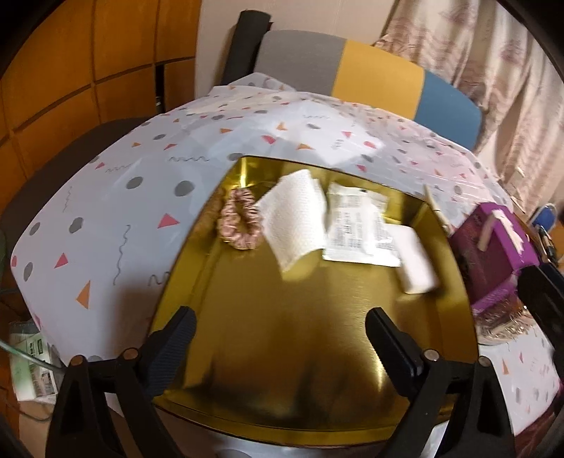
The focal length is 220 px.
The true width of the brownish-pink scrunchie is 1.8 inches.
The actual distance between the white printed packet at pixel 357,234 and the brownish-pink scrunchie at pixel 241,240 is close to 4.8 inches.
